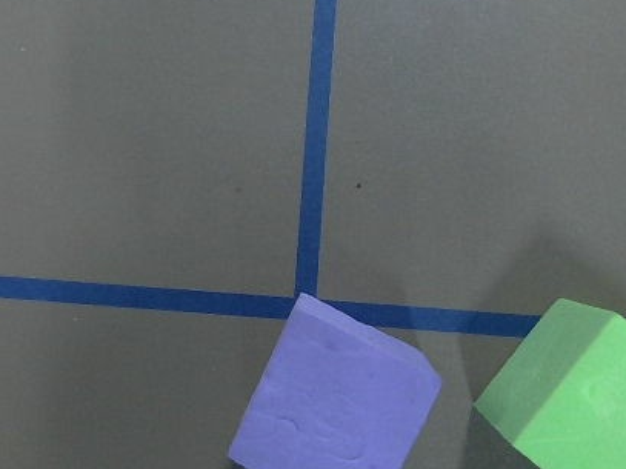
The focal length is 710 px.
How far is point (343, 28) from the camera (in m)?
0.33
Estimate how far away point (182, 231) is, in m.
0.33
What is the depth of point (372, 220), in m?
0.32
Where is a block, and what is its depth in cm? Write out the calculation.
Position in the image: (342, 400)
Endpoints: (263, 375), (410, 449)
Size in pixels = sqrt((410 - 263)^2 + (449 - 375)^2) = 165 px
Real size: about 5.9 cm
Distance from the camera = focal length * real size / size in pixels = 710 * 5.9 / 165 = 25.4 cm
